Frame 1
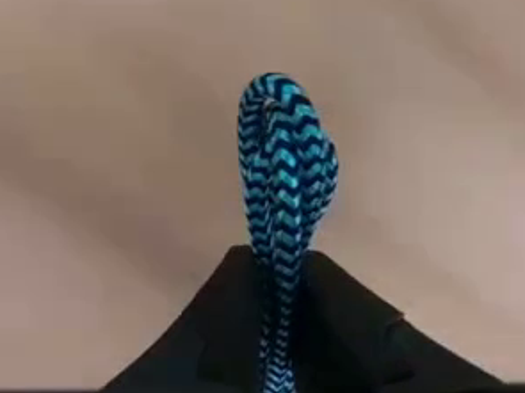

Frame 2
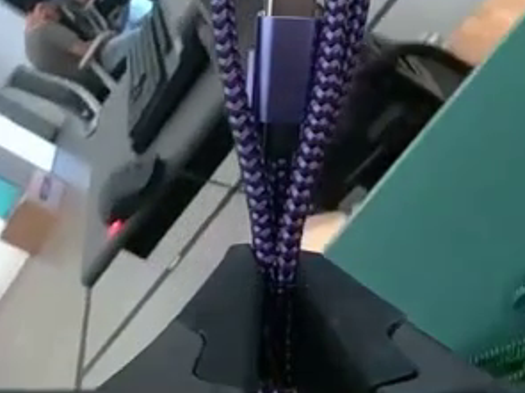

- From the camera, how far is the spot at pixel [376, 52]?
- I'd estimate 10.8 in.
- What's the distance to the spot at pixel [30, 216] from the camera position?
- Somewhere near 207.2 in.
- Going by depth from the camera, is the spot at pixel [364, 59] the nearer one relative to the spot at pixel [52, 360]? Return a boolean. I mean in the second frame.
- true
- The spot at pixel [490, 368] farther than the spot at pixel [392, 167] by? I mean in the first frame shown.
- My estimate is 1.0 in.
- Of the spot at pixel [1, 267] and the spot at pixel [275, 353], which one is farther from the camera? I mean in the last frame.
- Probably the spot at pixel [1, 267].
